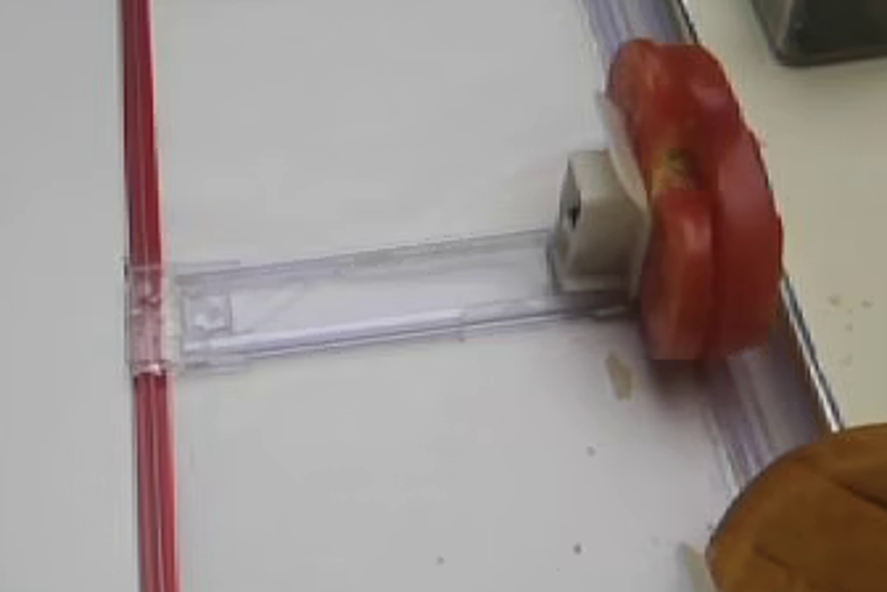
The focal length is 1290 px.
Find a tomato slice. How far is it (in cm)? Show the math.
Position in the image: (677, 286)
Endpoints: (677, 183), (677, 360)
Apparent size = 360 - 183 = 177 px
Actual size ≈ 4.7 cm
Depth = focal length * actual size / apparent size = 1290 * 4.7 / 177 = 34.3 cm
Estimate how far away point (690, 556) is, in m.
0.307
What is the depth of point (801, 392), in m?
0.368
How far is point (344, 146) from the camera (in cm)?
43.5
